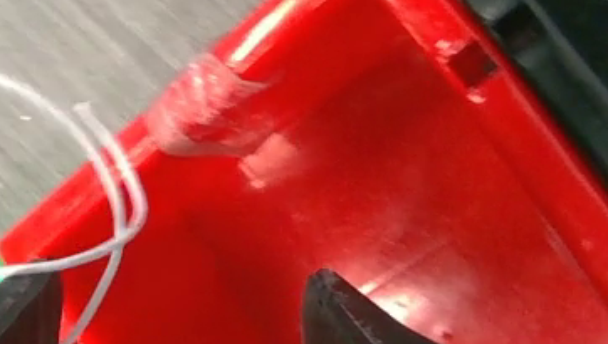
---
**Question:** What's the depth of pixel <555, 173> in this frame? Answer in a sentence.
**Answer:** From the viewpoint of this photo, pixel <555, 173> is 13.3 centimeters away.

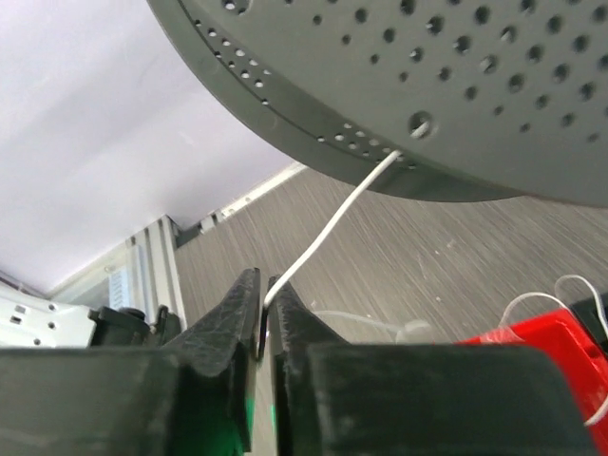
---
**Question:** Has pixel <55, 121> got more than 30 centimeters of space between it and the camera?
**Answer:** Yes

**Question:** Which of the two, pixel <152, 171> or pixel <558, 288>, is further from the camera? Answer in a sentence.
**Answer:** Between pixel <152, 171> and pixel <558, 288>, the more distant from the lens is pixel <152, 171>.

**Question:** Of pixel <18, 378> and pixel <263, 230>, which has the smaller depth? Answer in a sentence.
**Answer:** Of pixel <18, 378> and pixel <263, 230>, the one in front from the camera's view is pixel <18, 378>.

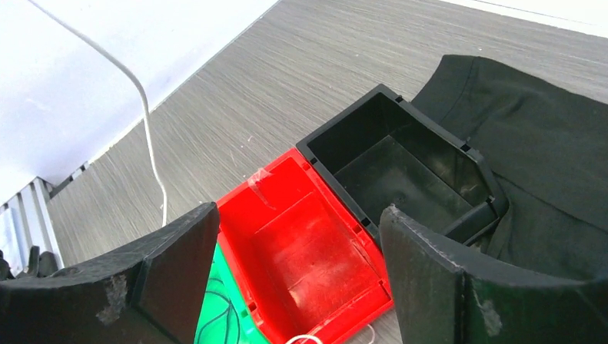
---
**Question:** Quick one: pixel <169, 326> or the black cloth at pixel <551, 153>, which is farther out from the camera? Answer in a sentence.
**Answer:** Out of the black cloth at pixel <551, 153> and pixel <169, 326>, the one further from the camera is the black cloth at pixel <551, 153>.

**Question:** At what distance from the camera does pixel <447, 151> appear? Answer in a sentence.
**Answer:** Pixel <447, 151> is at a depth of 31.8 centimeters.

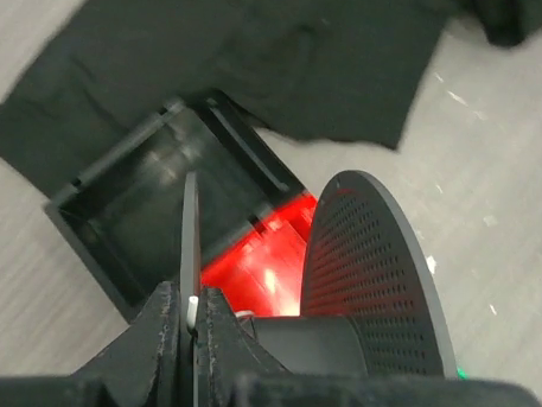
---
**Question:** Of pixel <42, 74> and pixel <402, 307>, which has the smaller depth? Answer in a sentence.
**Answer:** Weighing pixel <42, 74> against pixel <402, 307> for camera distance, the nearer is pixel <402, 307>.

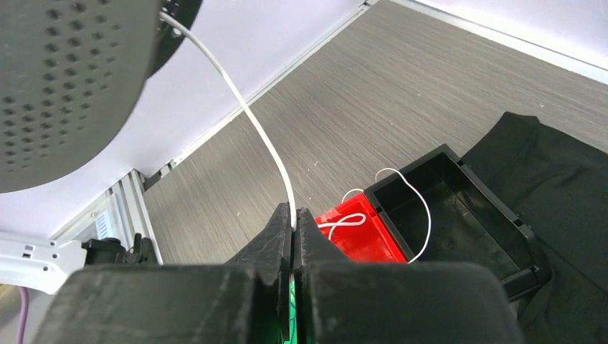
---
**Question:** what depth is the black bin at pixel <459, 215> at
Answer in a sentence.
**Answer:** The depth of the black bin at pixel <459, 215> is 41.3 centimeters.

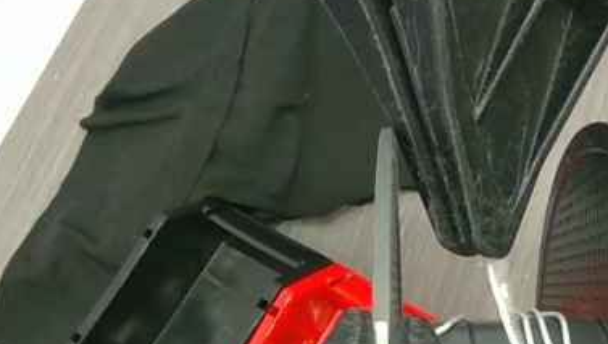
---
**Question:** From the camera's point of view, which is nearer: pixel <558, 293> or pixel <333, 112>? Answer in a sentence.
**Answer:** Of pixel <558, 293> and pixel <333, 112>, the shallower in depth is pixel <558, 293>.

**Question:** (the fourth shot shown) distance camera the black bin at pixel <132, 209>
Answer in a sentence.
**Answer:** Seen from the camera, the black bin at pixel <132, 209> lies at a depth of 46.4 centimeters.

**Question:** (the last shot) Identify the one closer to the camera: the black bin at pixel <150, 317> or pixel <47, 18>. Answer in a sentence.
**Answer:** Looking at the black bin at pixel <150, 317> and pixel <47, 18>, the camera sits closer to the black bin at pixel <150, 317>.

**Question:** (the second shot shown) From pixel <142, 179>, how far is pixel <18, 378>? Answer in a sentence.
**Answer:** The segment joining pixel <142, 179> and pixel <18, 378> has a length of 67.4 centimeters.

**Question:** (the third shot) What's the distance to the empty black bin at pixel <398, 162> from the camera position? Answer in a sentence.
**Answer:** The distance between the lens and the empty black bin at pixel <398, 162> is 39.7 centimeters.

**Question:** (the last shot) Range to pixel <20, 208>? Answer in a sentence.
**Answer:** The camera's distance to pixel <20, 208> comes out to 68.3 centimeters.

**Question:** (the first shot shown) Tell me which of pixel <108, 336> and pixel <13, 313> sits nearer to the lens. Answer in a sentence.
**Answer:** Out of pixel <108, 336> and pixel <13, 313>, closest to the camera is pixel <13, 313>.

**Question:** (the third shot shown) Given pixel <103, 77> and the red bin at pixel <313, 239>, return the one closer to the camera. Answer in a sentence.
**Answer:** Of pixel <103, 77> and the red bin at pixel <313, 239>, the one in front from the camera's view is the red bin at pixel <313, 239>.

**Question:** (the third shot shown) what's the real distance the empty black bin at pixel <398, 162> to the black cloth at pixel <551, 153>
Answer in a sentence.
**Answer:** The empty black bin at pixel <398, 162> and the black cloth at pixel <551, 153> are 15.0 centimeters apart.

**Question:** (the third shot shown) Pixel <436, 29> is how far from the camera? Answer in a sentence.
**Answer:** Measured from the camera, pixel <436, 29> is 49.6 centimeters away.

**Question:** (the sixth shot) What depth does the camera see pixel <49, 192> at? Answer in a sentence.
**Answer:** The depth of pixel <49, 192> is 68.1 centimeters.

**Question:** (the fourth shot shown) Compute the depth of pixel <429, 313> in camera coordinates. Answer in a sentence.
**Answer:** In camera coordinates, pixel <429, 313> has a depth of 13.9 centimeters.

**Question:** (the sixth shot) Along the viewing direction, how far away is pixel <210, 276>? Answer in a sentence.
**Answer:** The camera is separated from pixel <210, 276> by 58.3 centimeters.

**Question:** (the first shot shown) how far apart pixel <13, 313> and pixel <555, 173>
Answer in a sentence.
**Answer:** Pixel <13, 313> and pixel <555, 173> sit about 9.4 centimeters from each other.

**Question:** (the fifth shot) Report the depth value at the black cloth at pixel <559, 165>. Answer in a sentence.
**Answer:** The range from the camera to the black cloth at pixel <559, 165> is 37.2 centimeters.

